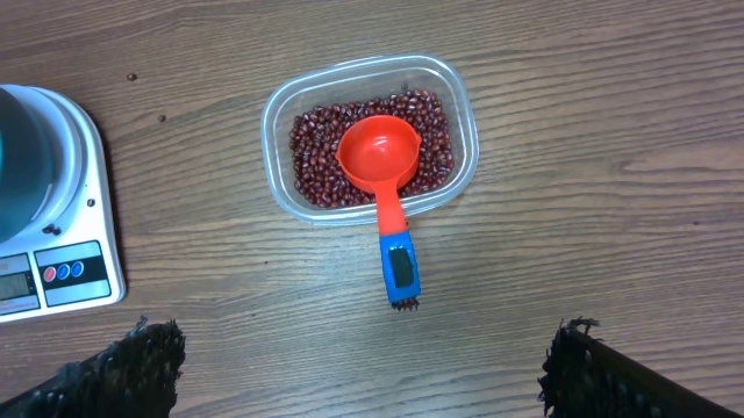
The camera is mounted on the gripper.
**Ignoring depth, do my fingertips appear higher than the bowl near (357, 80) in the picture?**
no

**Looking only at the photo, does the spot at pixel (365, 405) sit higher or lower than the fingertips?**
lower

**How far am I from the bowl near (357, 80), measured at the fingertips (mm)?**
roughly 239 millimeters

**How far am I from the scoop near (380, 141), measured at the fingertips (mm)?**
roughly 243 millimeters

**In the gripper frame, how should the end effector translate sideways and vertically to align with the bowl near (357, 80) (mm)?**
11 millimeters to the left, then 39 millimeters up

